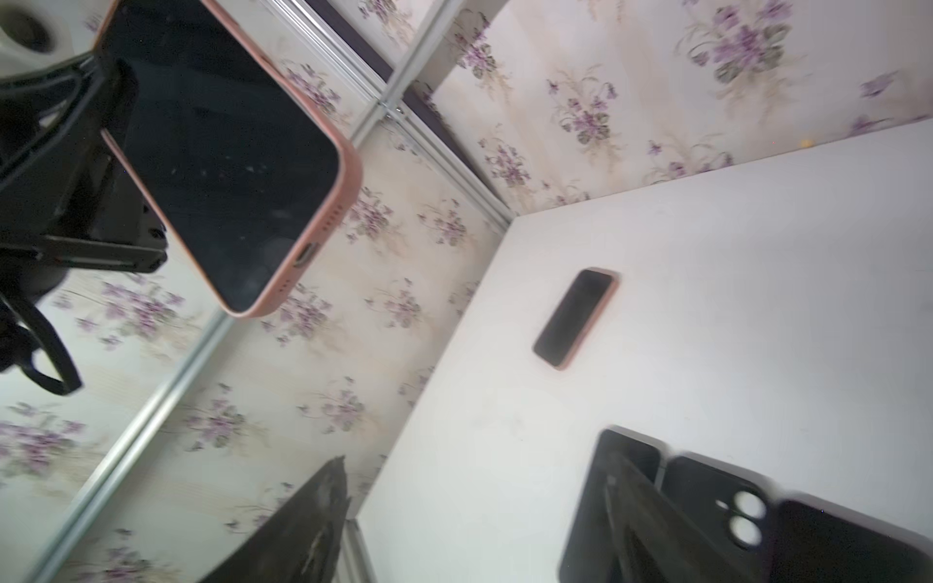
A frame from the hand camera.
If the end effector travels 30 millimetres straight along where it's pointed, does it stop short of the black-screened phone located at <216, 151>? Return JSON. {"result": true}
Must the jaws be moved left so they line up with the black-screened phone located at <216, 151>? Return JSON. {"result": true}
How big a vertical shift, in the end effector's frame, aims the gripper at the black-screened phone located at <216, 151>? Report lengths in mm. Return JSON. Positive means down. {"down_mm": -76}
